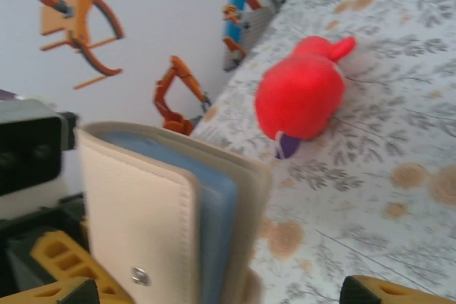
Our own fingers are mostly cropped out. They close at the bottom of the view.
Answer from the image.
Query: Moving forward 1.6 inches along where it's aimed, does the hand stay short of the card holder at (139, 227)?
Result: no
Query: Please give the horizontal and the vertical move that line up the jaws with the card holder. Answer in inches. Use signs: + is right and down.
Result: -1.1, -0.3
